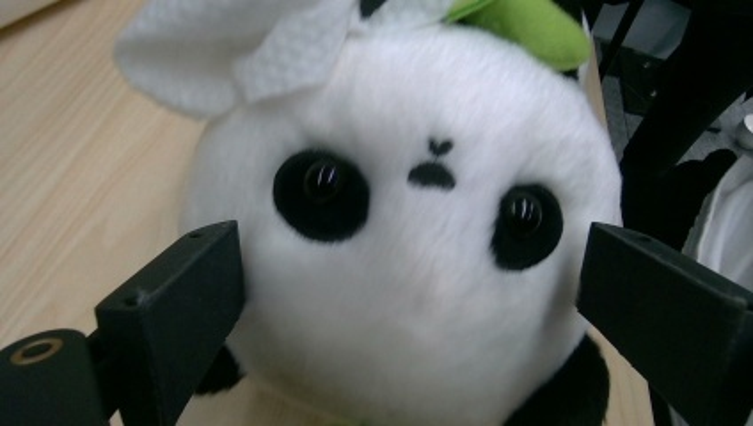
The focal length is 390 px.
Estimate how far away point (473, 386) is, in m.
0.082
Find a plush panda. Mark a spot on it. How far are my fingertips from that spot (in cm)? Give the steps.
Where the fingertips would meet: at (409, 239), depth ≈ 11.4 cm
Plush panda: at (405, 167), depth ≈ 8.8 cm
Ahead = object depth - fingertip depth = 8.8 - 11.4 = -2.6 cm
Right of the fingertips ≈ -0.3 cm
Down from the fingertips ≈ -1.8 cm
Distance = √(ahead² + right² + down²) = √((-2.6)² + (-0.3)² + (-1.8)²) = 3.2 cm
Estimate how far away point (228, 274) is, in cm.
8.0
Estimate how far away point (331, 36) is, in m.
0.094
